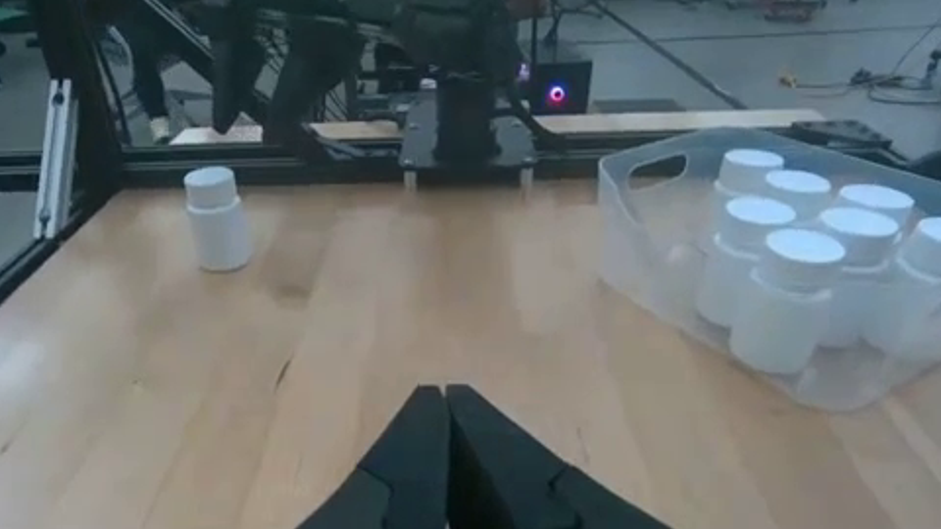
Figure out the length of the bottle located at (787, 300). In meters, please. Reply in plain English. It's about 0.079m long.
How far back from the lens is the bottle located at (787, 300) (meters)? Reply in plain English. 0.331m or so.
